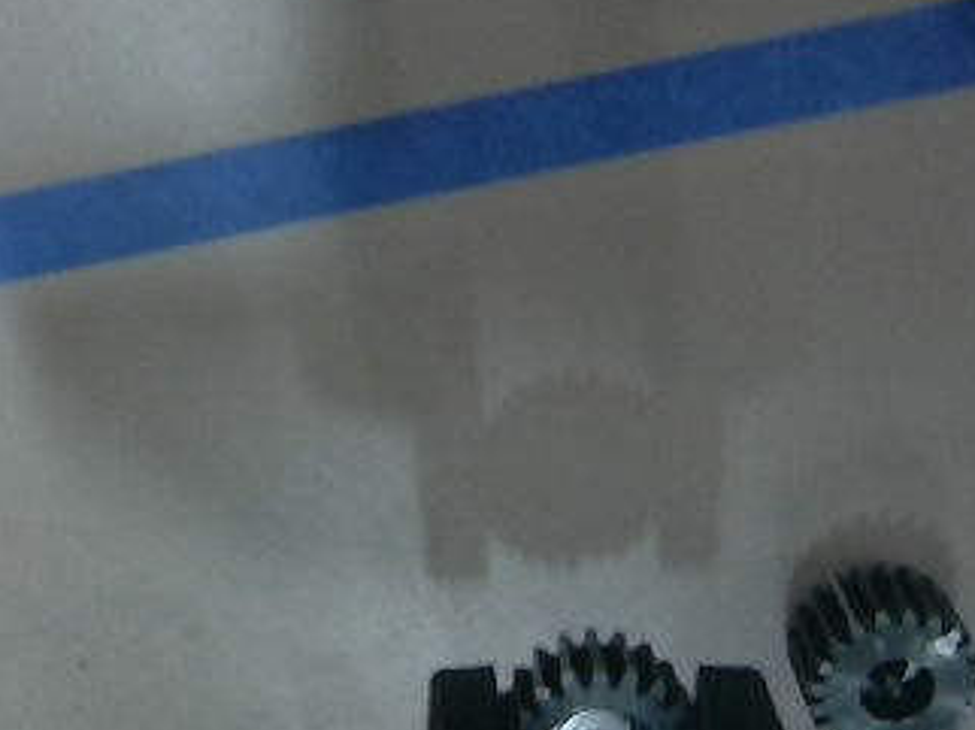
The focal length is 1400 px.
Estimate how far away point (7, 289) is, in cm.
15.9
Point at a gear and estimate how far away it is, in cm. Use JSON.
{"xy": [885, 661], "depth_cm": 17.3}
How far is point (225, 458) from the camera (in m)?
0.167
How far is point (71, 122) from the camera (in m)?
0.153
